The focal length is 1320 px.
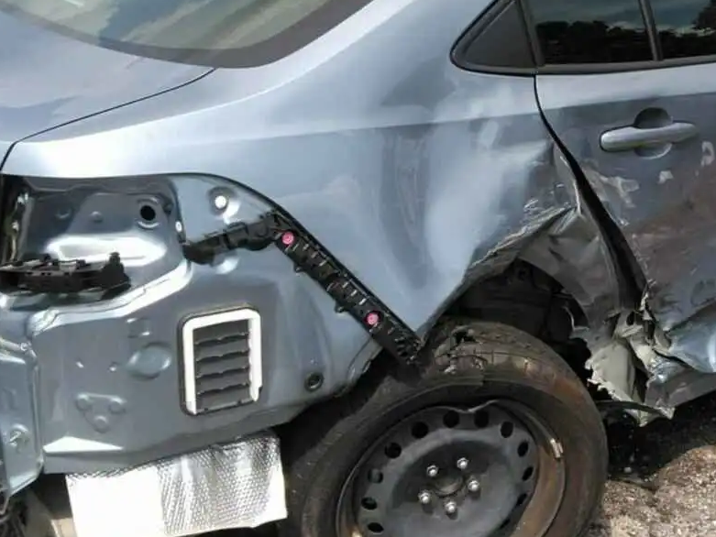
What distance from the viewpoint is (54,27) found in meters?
3.22

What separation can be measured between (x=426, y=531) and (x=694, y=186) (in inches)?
42.1

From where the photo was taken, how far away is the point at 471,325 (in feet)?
10.0

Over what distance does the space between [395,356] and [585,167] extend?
0.65 metres

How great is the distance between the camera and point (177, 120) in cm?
269

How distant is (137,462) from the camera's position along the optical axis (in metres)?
2.81

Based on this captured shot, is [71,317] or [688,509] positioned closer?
[71,317]

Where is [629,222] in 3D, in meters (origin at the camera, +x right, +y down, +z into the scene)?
(0.66, -0.11, 3.18)

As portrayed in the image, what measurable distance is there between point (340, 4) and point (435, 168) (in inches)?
16.9

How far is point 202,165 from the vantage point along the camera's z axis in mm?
2658

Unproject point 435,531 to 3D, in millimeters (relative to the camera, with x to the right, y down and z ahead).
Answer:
(188, 626, 3216)

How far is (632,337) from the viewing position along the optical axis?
334 centimetres

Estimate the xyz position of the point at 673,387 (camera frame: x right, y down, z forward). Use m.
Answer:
(0.82, 0.31, 3.42)

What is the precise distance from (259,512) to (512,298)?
0.78m

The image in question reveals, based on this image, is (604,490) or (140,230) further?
(604,490)

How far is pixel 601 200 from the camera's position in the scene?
312cm

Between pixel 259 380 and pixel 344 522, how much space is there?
50 cm

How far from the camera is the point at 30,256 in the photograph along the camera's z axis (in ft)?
8.83

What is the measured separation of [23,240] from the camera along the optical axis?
269 cm

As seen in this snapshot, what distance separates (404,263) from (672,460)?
1432 millimetres

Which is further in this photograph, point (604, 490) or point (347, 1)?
point (604, 490)
